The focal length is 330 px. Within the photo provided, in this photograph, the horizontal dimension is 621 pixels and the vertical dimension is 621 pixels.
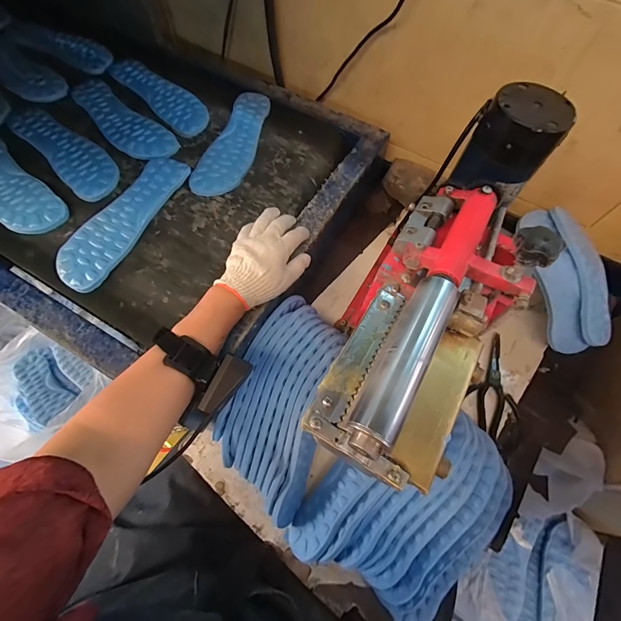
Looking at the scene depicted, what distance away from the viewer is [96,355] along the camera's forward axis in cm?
40.4

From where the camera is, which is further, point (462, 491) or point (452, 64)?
point (452, 64)

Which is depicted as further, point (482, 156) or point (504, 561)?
point (504, 561)

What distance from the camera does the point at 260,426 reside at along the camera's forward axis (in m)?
0.427

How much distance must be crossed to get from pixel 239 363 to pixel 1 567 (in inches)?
8.88

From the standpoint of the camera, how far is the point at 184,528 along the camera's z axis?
16.58 inches

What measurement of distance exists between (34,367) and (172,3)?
824 millimetres

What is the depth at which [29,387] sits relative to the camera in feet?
2.337

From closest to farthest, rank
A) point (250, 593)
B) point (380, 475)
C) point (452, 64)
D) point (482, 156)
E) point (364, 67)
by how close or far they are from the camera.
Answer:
point (380, 475) → point (250, 593) → point (482, 156) → point (452, 64) → point (364, 67)

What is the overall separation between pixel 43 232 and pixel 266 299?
0.362m

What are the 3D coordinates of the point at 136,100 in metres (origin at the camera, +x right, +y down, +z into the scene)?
(-0.333, -0.402, 0.623)

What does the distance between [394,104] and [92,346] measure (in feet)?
2.023

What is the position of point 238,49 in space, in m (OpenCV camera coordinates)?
(-0.151, -0.548, 0.686)

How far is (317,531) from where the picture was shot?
15.49 inches

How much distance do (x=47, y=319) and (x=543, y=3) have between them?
2.394ft

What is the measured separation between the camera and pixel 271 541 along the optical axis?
425 mm

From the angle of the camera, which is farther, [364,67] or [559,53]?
[364,67]

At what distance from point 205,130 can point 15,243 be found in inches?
13.94

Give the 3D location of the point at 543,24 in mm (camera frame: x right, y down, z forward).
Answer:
(291, -357, 407)

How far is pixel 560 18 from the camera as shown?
39.6cm

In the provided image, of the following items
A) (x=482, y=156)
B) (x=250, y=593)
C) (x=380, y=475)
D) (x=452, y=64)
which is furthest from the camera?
(x=452, y=64)

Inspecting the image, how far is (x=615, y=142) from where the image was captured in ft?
1.529

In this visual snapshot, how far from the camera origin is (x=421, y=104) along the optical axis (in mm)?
560
